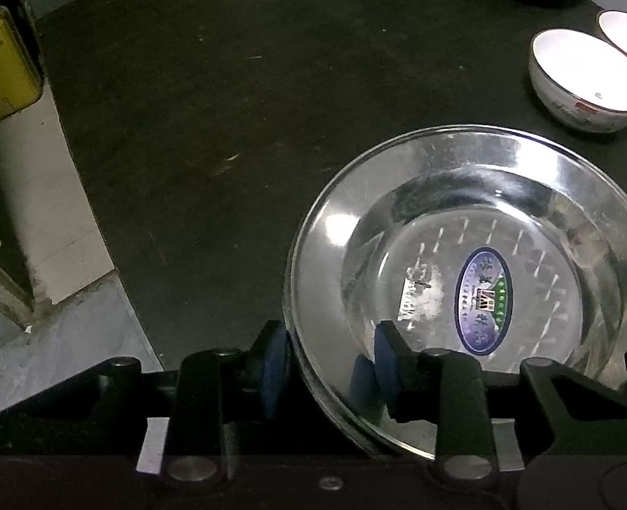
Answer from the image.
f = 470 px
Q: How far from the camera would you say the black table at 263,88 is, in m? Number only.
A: 0.290
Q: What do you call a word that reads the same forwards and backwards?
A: A palindrome
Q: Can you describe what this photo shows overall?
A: A black gripper reaches over a dark tabletop, with one finger inside a shiny round metal dish and the other outside its rim. The dish has an oval blue and purple sticker on its base. White bowls with dark rims sit at the upper right, and a pale floor and something yellow can be seen at the left.
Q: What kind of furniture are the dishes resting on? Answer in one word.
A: Table
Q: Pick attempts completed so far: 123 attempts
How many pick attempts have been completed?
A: 123 attempts
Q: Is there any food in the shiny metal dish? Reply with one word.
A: No
